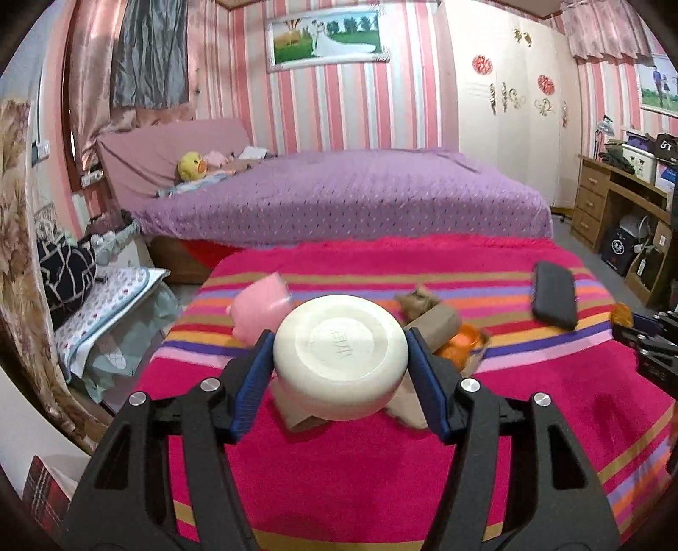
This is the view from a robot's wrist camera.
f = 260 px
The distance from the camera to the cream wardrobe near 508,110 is 169.1 centimetres.
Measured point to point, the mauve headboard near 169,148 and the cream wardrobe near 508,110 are 285.5 centimetres apart.
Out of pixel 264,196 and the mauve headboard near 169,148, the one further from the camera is the mauve headboard near 169,148.
